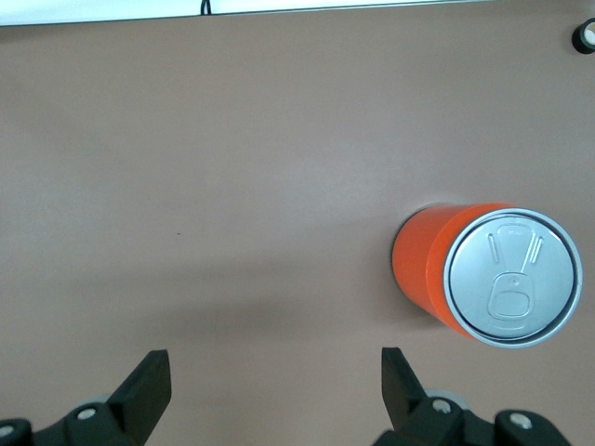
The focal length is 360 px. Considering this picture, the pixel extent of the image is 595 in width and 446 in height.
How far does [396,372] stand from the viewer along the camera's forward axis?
0.129 metres

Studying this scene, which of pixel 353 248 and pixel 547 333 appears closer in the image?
pixel 547 333

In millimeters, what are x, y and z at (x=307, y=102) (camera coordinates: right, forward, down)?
(12, 604, -205)

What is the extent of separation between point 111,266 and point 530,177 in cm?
73.5

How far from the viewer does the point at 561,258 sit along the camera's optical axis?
16.39 inches

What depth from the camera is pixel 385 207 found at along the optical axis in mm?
612

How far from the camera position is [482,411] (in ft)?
2.042

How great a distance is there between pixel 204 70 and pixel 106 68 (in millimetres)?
167

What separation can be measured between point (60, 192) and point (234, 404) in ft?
1.559

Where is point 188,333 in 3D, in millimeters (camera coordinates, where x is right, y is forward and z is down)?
(-193, 622, 188)

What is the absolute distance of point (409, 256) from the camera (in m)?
0.523

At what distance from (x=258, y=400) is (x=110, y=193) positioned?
0.441 metres

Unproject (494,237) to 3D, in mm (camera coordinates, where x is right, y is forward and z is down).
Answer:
(225, 414, 15)

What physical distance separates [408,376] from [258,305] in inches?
20.35

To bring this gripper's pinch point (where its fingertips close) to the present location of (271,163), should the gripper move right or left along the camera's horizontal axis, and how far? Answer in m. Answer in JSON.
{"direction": "left", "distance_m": 0.036}

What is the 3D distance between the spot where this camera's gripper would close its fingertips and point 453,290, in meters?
0.317

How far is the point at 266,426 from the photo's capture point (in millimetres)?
627

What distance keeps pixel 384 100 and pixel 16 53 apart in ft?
2.063

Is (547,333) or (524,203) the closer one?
(547,333)

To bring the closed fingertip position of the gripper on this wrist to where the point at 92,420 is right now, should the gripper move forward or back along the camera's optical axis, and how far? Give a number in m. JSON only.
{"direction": "back", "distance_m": 0.062}

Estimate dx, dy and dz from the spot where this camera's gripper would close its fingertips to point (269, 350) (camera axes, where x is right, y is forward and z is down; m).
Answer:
(-0.042, 0.458, 0.159)

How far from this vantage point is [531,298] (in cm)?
41.8

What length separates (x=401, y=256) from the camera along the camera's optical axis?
0.562 m

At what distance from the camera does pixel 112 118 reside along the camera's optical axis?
60.9 centimetres
